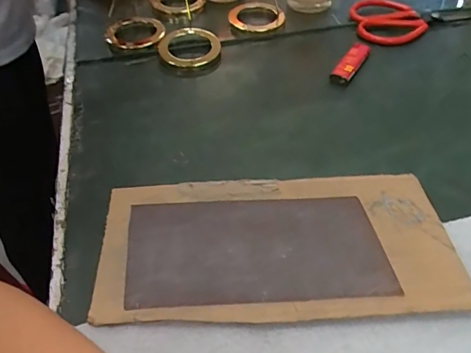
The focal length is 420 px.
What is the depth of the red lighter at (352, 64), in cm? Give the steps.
Endpoints: (364, 44), (335, 83)
True size ≈ 6.0 cm
Size in the image = √((364 - 335)² + (83 - 44)²) = 49 px
Distance from the camera = focal length · true size / size in the image = 420 · 6.0 / 49 = 51.4 cm
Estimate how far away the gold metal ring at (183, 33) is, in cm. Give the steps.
Endpoints: (157, 47), (221, 47)
True size ≈ 8.2 cm
Size in the image = 221 - 157 = 64 px
Distance from the camera = focal length · true size / size in the image = 420 · 8.2 / 64 = 53.8 cm
